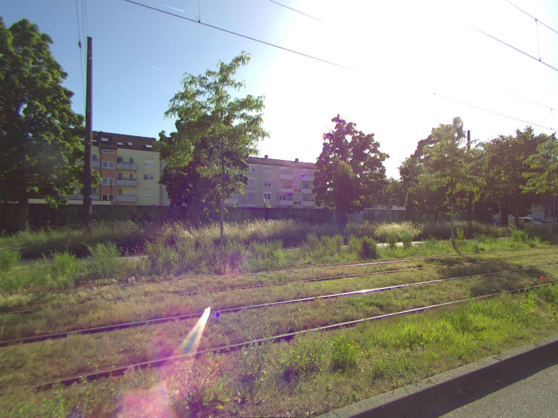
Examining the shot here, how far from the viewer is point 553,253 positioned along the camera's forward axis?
43.1 ft

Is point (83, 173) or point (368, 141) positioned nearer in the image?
point (83, 173)

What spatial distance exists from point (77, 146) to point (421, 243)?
2095 centimetres

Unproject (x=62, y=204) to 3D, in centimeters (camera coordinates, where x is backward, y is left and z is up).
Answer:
(-2438, 1548, 28)

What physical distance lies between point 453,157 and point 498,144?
23.3 meters

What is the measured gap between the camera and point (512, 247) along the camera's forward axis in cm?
1569

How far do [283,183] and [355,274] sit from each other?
71.9 metres

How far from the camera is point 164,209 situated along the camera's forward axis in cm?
2798

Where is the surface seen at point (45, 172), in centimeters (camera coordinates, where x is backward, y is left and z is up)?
(-2451, 1678, 250)

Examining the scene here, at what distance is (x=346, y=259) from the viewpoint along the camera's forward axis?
11322mm

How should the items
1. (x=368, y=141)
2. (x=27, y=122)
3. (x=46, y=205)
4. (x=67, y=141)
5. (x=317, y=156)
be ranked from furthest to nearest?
(x=317, y=156)
(x=368, y=141)
(x=46, y=205)
(x=67, y=141)
(x=27, y=122)

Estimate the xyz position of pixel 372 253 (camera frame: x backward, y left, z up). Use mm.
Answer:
(-12742, -3479, -1573)

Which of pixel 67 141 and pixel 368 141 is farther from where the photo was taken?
pixel 368 141

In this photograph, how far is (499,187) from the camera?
3406 cm

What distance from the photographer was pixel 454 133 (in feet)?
54.1

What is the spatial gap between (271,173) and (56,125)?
2309 inches

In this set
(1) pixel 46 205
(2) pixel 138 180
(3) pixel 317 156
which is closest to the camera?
(1) pixel 46 205

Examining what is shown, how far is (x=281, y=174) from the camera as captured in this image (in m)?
77.6

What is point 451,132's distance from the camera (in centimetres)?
1667

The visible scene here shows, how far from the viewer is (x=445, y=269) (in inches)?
366

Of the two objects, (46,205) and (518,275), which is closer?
(518,275)

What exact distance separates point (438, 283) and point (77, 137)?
24047 mm

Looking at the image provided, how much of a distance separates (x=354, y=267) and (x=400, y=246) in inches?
227
